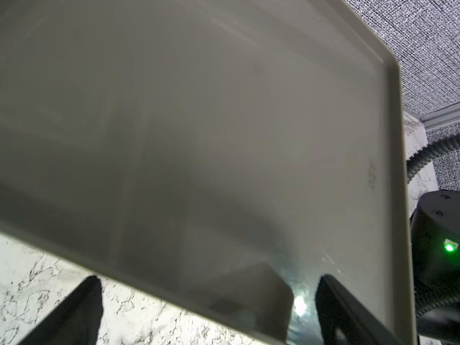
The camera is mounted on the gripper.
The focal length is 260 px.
### Distance between end-effector fingertips and the smooth grey lid seen at column 149, row 109? Give it in millimetres.
65

